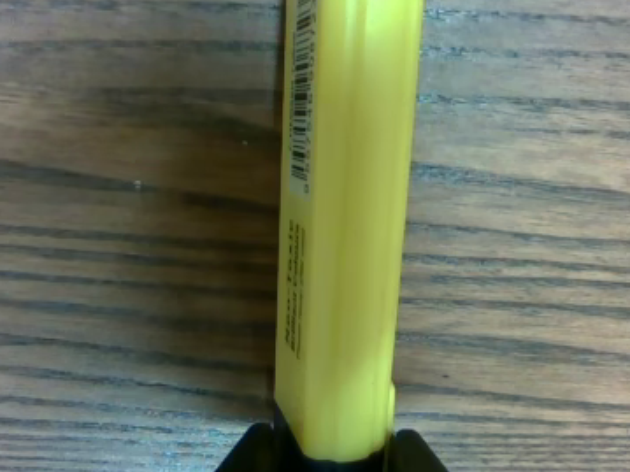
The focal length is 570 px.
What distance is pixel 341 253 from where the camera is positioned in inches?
2.99

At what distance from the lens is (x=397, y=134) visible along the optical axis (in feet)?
0.25

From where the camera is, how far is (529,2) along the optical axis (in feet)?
0.31

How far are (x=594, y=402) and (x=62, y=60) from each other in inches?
4.51

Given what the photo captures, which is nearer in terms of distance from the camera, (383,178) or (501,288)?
(383,178)

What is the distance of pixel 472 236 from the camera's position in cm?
10.2

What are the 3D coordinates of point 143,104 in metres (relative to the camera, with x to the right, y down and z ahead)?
(-0.028, -0.022, 0.095)

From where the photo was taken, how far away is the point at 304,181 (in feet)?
0.26

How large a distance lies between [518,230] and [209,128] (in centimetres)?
5.7

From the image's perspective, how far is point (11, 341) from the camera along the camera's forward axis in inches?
3.99

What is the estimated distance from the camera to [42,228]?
0.321ft

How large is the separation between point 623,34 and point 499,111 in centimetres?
2.5

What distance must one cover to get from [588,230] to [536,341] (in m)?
0.02

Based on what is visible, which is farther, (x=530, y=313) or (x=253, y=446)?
(x=530, y=313)

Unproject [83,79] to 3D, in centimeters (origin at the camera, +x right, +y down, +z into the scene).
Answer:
(-3.7, -2.5, 9.4)

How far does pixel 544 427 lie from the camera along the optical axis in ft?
0.36

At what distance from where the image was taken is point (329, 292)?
0.252 ft

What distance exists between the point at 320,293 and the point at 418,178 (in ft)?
0.11

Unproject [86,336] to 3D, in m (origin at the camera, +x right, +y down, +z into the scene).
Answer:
(-0.040, 0.018, 0.102)

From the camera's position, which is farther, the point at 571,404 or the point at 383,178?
the point at 571,404

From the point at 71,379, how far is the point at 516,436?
0.09 metres
